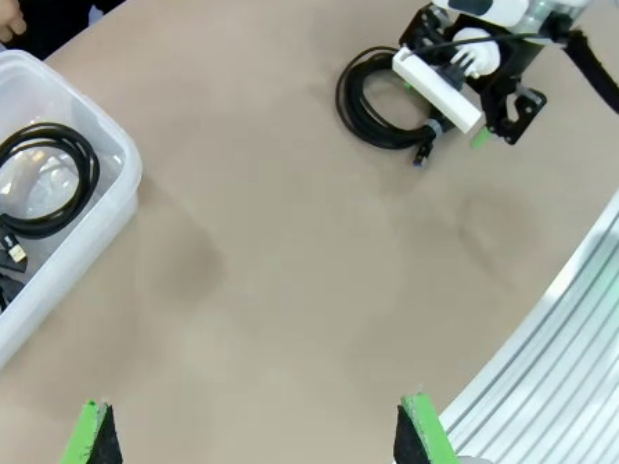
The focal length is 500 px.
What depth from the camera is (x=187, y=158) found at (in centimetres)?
51.4

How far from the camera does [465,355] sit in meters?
0.499

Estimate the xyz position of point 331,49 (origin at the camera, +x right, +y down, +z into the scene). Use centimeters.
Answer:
(2.9, -21.8, 57.4)

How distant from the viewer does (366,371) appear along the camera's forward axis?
480 mm

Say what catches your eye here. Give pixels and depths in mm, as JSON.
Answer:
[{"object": "bin", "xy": [114, 147], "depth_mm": 412}]

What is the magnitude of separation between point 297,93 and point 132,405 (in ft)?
1.226

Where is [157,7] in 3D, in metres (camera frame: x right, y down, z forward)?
(-0.181, -0.283, 0.564)

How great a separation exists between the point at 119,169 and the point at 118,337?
0.173 m

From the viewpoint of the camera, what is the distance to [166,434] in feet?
1.437

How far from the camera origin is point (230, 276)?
48.7 centimetres

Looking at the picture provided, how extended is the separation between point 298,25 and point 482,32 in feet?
0.909

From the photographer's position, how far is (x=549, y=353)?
66.8 cm

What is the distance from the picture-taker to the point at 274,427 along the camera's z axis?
45.4cm

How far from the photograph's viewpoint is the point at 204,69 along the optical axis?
0.545 m

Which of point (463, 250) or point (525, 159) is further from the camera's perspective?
point (525, 159)

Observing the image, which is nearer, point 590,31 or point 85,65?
point 85,65

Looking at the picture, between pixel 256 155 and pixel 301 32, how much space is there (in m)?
0.175
